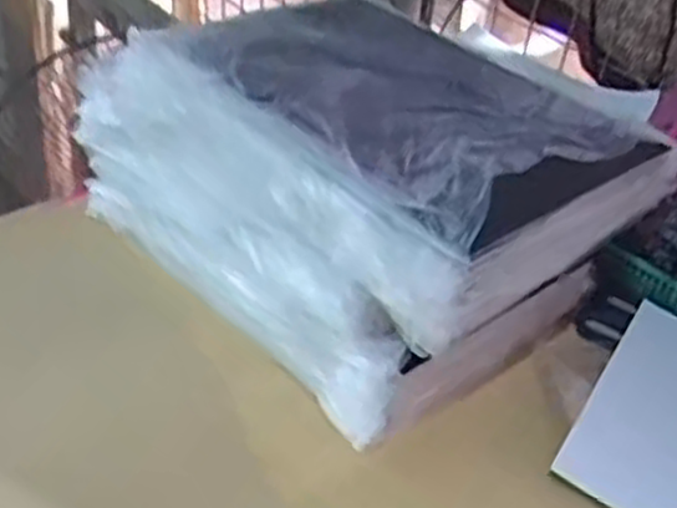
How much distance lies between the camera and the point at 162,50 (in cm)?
82.6

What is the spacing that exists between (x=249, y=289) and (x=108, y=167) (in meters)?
0.22

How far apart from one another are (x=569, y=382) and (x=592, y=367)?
68mm

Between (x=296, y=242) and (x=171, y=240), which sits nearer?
(x=296, y=242)

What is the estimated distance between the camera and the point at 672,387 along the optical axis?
985 millimetres

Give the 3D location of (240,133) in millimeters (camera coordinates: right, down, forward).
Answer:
(-79, -96, 774)

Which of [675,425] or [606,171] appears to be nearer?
[606,171]

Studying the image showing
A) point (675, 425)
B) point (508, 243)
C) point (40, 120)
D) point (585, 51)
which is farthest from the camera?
point (40, 120)

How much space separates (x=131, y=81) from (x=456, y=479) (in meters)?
0.45

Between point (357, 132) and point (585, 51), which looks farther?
point (585, 51)

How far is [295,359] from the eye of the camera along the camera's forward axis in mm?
813

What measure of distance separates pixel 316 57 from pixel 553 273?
0.28 m

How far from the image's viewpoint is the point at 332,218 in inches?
28.58

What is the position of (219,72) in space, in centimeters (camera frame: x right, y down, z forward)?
(-9.7, -14.7, 78.7)

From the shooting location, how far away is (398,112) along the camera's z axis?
804mm

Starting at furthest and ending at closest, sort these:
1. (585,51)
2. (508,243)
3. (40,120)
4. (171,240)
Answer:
(40,120)
(585,51)
(171,240)
(508,243)

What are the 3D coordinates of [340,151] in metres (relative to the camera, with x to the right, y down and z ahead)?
(0.001, -0.079, 0.742)

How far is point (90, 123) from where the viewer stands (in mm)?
942

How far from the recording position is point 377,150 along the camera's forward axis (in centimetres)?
75.6

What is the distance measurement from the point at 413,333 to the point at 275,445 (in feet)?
0.47

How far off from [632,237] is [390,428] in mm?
357

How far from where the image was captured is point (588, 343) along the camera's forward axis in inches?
37.17

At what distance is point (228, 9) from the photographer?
5.638 feet
